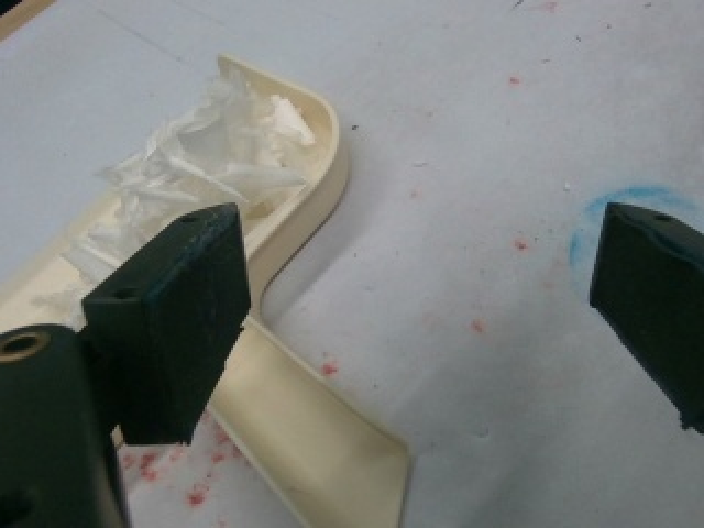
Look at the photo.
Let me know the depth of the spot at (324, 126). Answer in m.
about 0.173 metres

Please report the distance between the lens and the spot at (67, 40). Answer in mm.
about 303 millimetres

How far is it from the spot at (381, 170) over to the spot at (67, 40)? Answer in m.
about 0.244 metres

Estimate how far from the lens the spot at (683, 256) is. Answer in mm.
about 71 millimetres

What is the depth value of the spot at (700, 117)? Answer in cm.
about 14.2 centimetres

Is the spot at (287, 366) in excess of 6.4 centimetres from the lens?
yes

